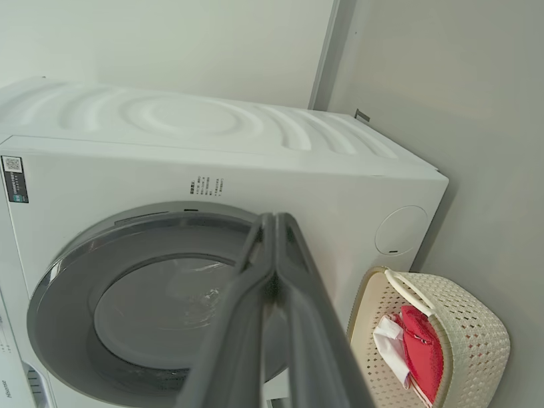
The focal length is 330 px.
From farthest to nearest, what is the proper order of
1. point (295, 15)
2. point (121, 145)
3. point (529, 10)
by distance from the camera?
point (295, 15) → point (529, 10) → point (121, 145)

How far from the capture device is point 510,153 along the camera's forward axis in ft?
1.72

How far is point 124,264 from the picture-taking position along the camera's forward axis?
18.89 inches

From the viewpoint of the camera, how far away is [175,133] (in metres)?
0.54

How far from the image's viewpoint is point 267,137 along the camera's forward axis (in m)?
0.61

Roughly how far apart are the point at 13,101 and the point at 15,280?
0.31 metres

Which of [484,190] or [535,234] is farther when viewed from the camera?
[484,190]

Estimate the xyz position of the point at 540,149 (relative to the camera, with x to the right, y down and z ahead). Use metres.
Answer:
(0.386, -0.079, 0.476)

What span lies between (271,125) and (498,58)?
16.23 inches

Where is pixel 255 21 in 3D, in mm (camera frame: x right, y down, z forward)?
(-45, -497, 907)

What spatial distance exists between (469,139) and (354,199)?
0.28 m

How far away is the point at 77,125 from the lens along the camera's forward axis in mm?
497

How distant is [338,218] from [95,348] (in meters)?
0.47

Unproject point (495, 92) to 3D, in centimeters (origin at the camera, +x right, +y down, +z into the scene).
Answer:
(38.1, -19.1, 57.0)

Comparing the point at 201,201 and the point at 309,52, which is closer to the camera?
the point at 201,201

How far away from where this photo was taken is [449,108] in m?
0.65

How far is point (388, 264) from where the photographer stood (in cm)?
58.5

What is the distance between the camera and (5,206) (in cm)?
41.8

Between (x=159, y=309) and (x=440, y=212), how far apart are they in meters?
0.57

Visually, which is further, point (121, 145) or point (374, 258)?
point (374, 258)

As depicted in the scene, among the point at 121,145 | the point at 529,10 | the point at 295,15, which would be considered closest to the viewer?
the point at 121,145

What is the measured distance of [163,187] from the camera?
0.46m

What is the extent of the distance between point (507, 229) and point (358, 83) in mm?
633
